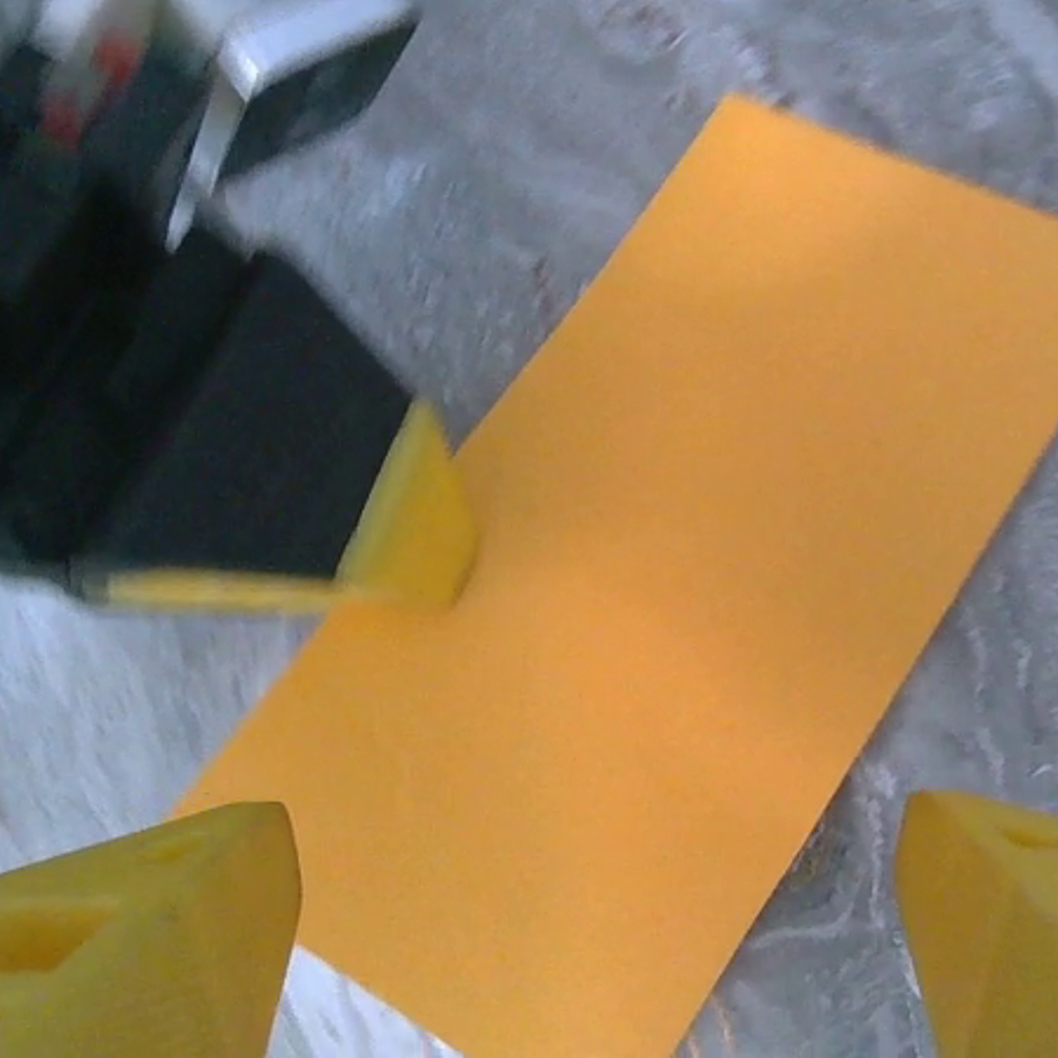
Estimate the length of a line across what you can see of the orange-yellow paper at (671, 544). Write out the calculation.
Actual size ≈ 20.6 cm
Edges: (384, 996), (913, 165)
Size in the image = √((913 - 384)² + (996 - 165)²) = 985 px
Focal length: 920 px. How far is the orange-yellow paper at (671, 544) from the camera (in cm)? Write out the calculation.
Depth = focal length × actual size / size in the image = 920 × 20.6 / 985 = 19.2 cm
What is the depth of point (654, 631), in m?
0.189
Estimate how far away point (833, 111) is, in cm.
20.7
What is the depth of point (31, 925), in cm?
7.2
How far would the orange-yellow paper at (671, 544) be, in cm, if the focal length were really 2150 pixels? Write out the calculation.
Depth = focal length × actual size / size in the image = 2150 × 20.6 / 985 = 45.0 cm
